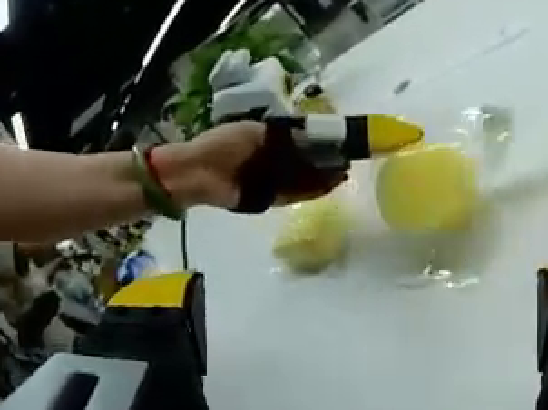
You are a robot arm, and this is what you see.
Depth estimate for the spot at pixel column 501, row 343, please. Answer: 7.7 in
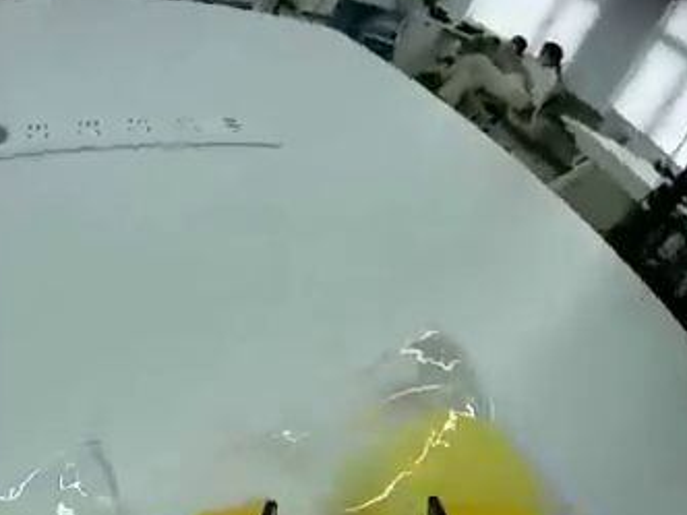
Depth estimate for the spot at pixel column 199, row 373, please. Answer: 7.2 in
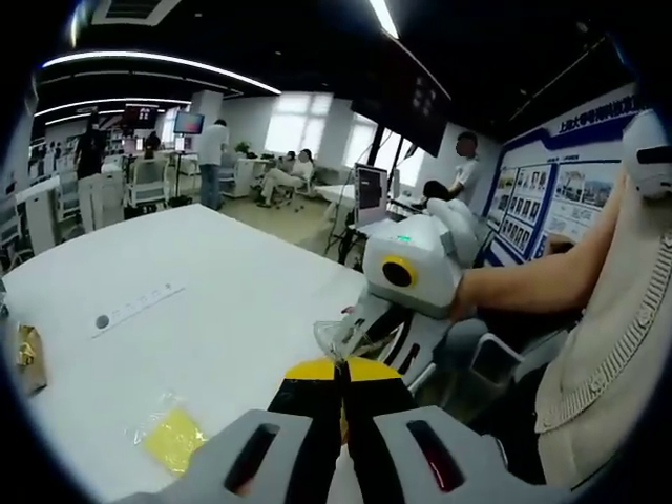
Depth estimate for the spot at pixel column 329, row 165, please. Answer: 188.1 in
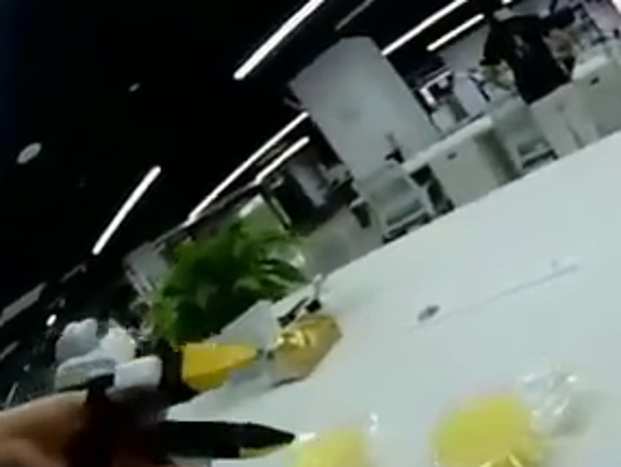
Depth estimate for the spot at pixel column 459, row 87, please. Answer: 215.3 in
